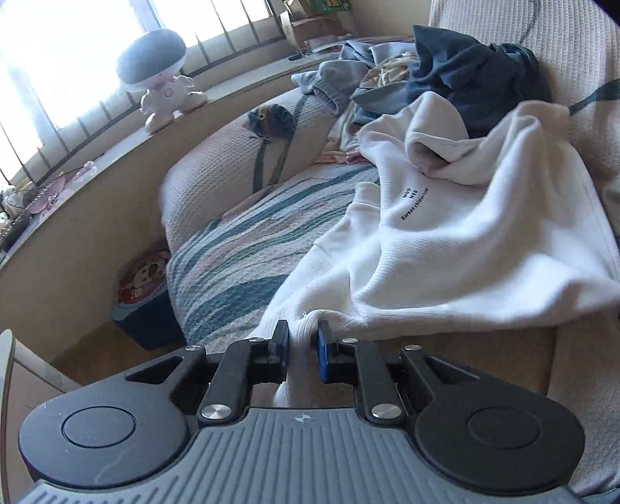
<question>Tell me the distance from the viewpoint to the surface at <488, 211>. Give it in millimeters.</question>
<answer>Its depth is about 187 mm.</answer>
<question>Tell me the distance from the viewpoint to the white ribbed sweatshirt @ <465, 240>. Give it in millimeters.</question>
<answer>Its depth is about 182 mm.</answer>
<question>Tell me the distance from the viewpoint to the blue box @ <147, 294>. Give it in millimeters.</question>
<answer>Its depth is about 646 mm.</answer>
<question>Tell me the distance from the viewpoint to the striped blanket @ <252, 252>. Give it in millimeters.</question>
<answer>Its depth is about 340 mm.</answer>
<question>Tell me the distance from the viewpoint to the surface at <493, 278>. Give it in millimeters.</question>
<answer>Its depth is about 173 mm.</answer>
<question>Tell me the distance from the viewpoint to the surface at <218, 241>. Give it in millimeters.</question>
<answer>Its depth is about 386 mm.</answer>
